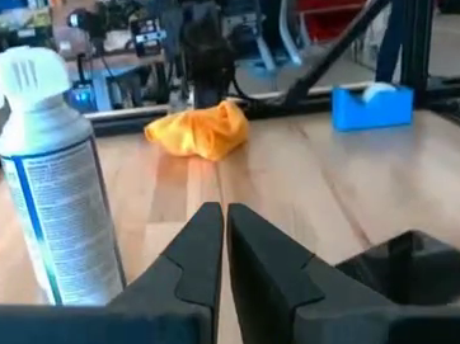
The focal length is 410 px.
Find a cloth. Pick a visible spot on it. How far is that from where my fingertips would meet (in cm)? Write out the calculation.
Where the fingertips would meet: pixel (227, 221), depth ≈ 11.0 cm
Cloth: pixel (200, 132), depth ≈ 61.9 cm
Forward = object depth - fingertip depth = 61.9 - 11.0 = 50.9 cm
Right of the fingertips ≈ 0.6 cm
Down from the fingertips ≈ -4.5 cm
Total distance = sqrt(forward^2 + right^2 + down^2) = sqrt(50.9^2 + 0.6^2 + (-4.5)^2) = 51.1 cm
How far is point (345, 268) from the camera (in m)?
0.355
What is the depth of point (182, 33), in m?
0.536
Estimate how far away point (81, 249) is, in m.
0.299
